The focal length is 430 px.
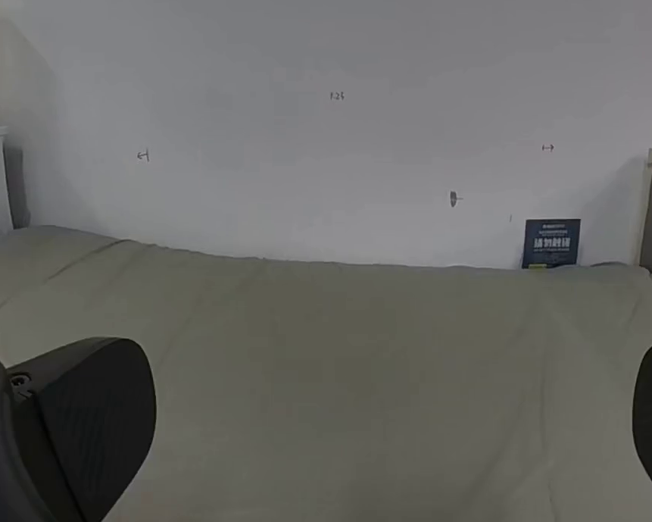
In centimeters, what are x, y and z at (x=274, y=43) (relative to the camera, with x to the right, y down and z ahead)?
(-16.2, -60.2, 110.5)

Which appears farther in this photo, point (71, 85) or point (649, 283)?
point (71, 85)

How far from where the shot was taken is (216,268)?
3.848 feet

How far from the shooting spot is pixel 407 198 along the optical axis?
120.2 cm

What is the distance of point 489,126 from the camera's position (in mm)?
1086

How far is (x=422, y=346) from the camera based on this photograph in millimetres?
818

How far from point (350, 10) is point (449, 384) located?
963 mm

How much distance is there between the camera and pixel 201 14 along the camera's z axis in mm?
1110

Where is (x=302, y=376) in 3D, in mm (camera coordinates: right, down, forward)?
(-44, 201, 747)

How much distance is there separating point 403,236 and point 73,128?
1.194m

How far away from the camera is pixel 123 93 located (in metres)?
1.250

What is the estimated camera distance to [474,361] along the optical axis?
29.79 inches

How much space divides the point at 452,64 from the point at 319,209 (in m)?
0.566

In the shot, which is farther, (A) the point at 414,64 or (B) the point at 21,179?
(B) the point at 21,179

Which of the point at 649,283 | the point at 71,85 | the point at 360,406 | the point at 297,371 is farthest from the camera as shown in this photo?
the point at 71,85

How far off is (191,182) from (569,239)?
3.868ft

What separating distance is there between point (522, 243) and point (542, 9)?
69.3 cm

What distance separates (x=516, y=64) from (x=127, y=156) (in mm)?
1252

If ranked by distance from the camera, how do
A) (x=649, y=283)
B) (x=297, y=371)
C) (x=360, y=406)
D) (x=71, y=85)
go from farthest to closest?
(x=71, y=85) > (x=649, y=283) > (x=297, y=371) > (x=360, y=406)

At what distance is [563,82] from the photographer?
99.7 centimetres

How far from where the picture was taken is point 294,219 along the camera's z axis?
1.287 metres

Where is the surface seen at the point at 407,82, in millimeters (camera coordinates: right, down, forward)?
(217, -481, 1082)

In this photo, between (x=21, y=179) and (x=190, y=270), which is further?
(x=21, y=179)
